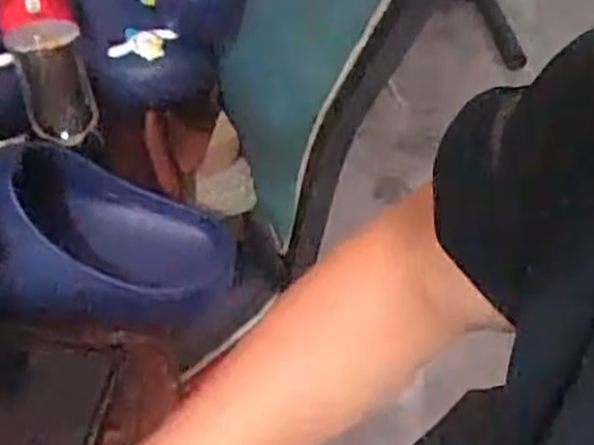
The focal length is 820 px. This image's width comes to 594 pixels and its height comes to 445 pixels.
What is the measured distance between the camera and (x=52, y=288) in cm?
59.6

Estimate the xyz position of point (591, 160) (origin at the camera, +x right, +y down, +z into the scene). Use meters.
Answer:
(0.102, -0.021, 0.276)

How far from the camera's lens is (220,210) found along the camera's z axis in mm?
813

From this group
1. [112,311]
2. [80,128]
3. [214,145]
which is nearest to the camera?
[112,311]

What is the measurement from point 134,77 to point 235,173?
13.9 cm

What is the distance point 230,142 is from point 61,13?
0.646 ft

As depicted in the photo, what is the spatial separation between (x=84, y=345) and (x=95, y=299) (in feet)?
0.12

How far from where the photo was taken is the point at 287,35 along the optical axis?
85.2 centimetres

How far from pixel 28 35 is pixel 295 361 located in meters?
0.44

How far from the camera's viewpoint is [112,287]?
60.0 cm

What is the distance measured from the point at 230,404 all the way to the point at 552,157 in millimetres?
221

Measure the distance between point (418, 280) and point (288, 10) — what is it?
1.533 feet

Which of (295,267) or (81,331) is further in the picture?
(295,267)

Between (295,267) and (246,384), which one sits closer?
(246,384)

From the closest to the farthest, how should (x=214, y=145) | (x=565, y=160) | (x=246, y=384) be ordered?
(x=565, y=160)
(x=246, y=384)
(x=214, y=145)

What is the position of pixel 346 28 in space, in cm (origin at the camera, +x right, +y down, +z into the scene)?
(5.4, -21.2, 87.9)

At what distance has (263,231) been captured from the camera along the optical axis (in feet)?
2.76

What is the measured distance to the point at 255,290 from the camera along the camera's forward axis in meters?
0.86

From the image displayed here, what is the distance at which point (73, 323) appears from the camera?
60.9 cm

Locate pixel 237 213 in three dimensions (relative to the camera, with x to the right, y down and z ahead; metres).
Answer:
(-0.059, -0.010, 0.818)

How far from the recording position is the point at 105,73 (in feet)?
2.41

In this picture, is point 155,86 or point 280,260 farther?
point 280,260

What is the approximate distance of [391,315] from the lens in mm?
418
